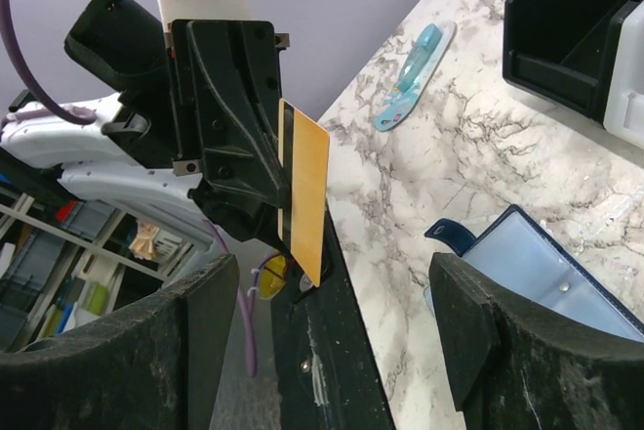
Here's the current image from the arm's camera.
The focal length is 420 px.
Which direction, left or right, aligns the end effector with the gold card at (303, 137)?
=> left
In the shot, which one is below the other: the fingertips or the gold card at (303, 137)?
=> the fingertips
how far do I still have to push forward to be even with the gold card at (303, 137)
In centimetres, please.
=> 7.1
